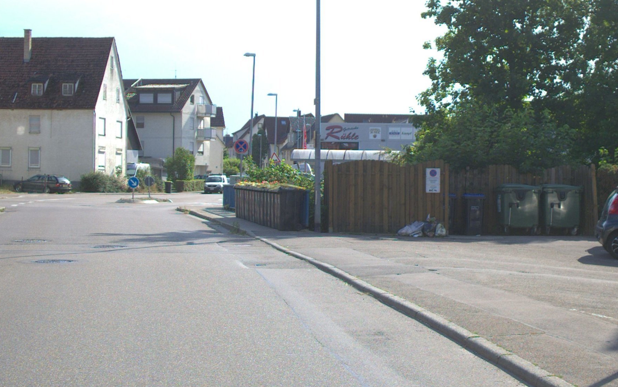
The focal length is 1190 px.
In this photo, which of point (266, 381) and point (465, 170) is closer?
point (266, 381)

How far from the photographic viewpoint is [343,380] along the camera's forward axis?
367 inches

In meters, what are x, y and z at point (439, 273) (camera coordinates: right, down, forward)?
(1.92, 1.16, 17.53)

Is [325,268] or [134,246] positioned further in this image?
[134,246]

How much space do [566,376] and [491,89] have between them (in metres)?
31.3

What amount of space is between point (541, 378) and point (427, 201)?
68.0 feet

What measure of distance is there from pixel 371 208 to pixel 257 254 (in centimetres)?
715

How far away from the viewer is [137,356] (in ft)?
34.4

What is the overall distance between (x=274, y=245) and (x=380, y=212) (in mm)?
4840

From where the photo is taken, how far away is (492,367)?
32.7 ft

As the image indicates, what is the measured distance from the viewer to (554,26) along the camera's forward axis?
4108cm

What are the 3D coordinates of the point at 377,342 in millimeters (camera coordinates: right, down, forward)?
(657, 1413, 11400)

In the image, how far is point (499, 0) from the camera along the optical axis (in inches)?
1591

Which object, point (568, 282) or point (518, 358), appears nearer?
point (518, 358)

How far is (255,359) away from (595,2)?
32.4 metres

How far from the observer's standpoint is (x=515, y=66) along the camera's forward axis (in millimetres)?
41819

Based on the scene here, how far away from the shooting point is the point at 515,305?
532 inches

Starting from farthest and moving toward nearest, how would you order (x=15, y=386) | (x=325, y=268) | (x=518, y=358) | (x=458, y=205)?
(x=458, y=205) > (x=325, y=268) > (x=518, y=358) > (x=15, y=386)

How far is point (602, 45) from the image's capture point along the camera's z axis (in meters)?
38.9

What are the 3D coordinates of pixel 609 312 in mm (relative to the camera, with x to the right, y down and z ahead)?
(3263, 1281, 12997)

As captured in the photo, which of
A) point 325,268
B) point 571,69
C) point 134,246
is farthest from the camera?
point 571,69

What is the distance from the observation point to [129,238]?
2684 centimetres

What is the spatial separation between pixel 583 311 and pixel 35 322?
19.3 ft
